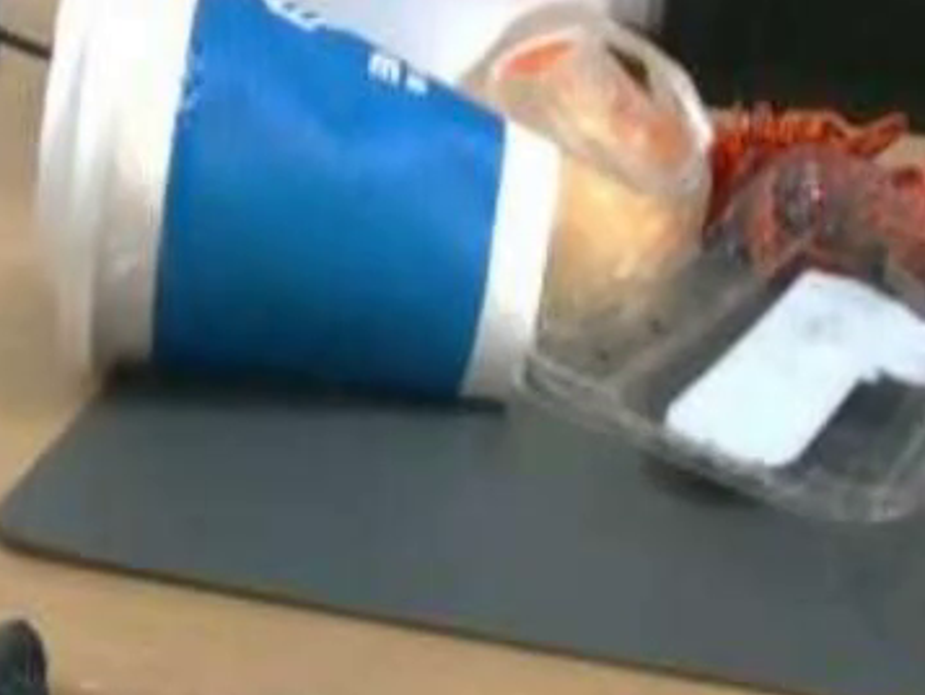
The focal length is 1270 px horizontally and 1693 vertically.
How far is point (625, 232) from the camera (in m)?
0.346
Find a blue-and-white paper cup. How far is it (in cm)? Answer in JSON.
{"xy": [275, 200], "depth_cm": 28.8}
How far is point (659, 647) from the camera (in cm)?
23.9
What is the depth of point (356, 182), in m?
0.292
